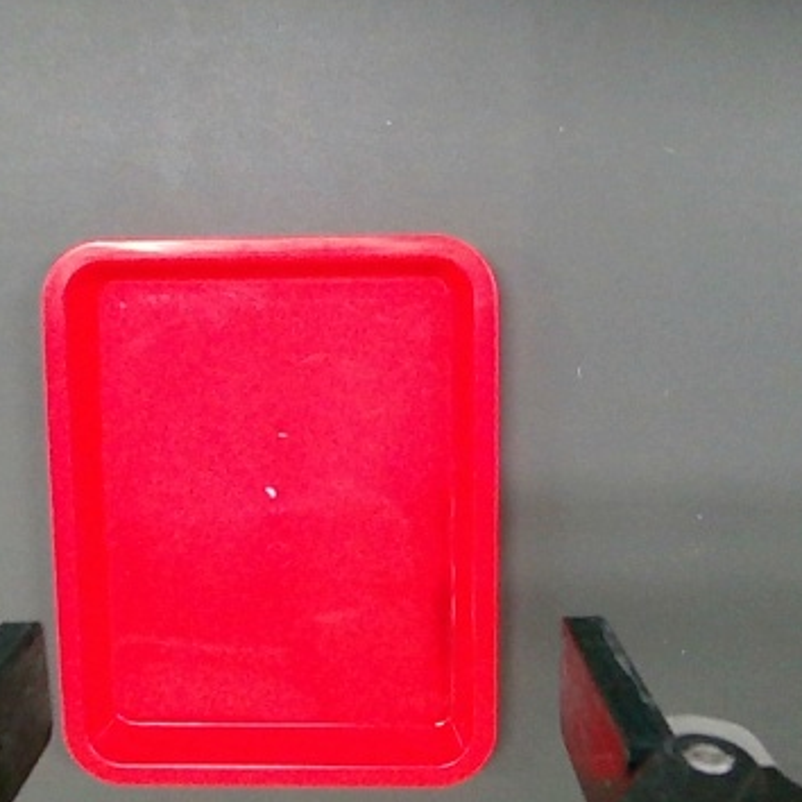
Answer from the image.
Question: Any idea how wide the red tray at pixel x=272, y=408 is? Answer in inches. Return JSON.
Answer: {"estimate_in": 10.6}

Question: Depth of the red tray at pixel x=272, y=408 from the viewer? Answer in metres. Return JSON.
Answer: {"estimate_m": 0.540}

